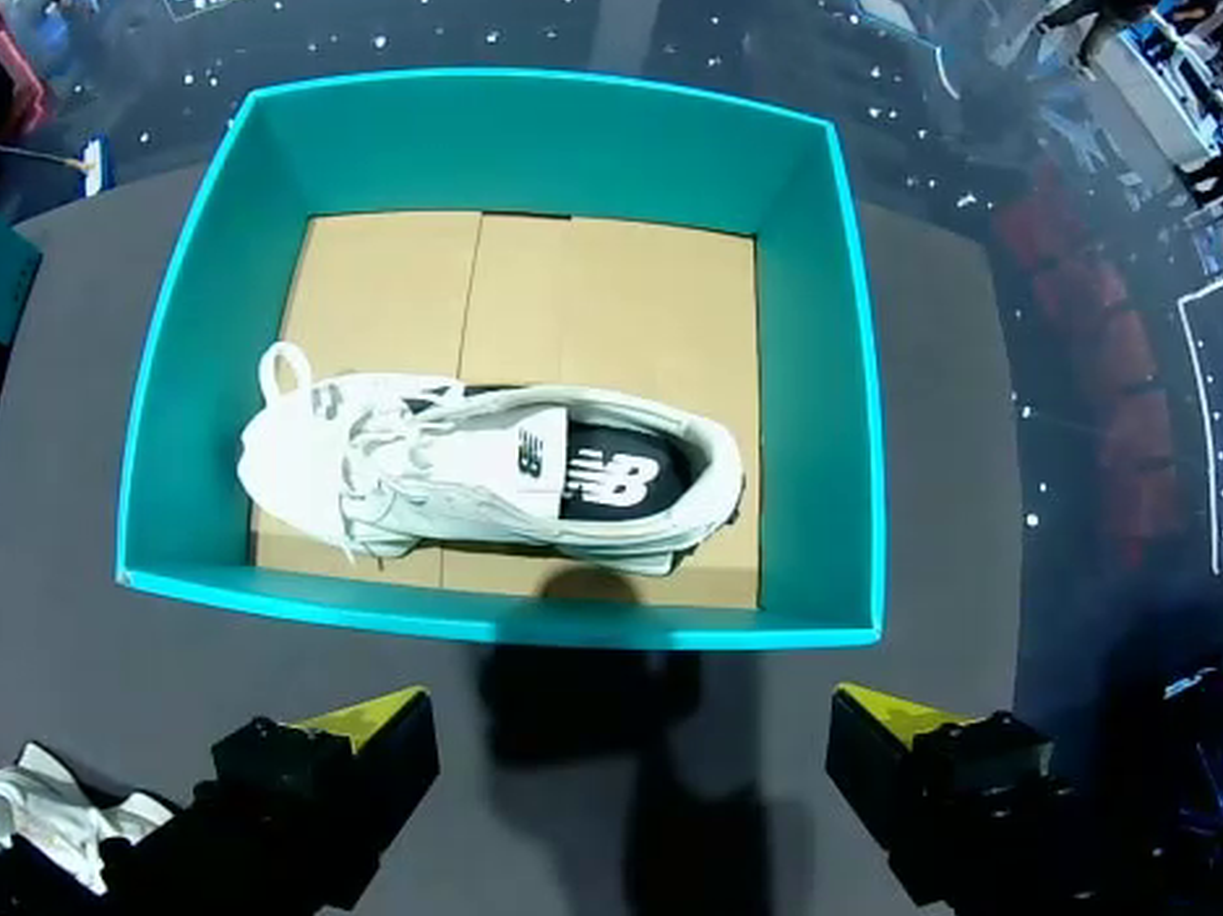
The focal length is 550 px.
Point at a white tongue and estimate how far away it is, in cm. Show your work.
Location: (512, 452)
Edges: (431, 463), (564, 463)
Size in pixels = 564 - 431 = 133 px
Actual size ~ 6.4 cm
Depth = focal length * actual size / size in pixels = 550 * 6.4 / 133 = 26.5 cm
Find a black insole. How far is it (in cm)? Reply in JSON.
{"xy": [629, 473], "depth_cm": 30.6}
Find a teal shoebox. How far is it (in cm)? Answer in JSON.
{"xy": [449, 139], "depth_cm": 28.4}
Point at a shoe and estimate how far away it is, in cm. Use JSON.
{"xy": [379, 465], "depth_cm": 24.6}
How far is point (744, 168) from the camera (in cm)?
31.3
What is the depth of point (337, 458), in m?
0.25
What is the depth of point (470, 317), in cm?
35.4
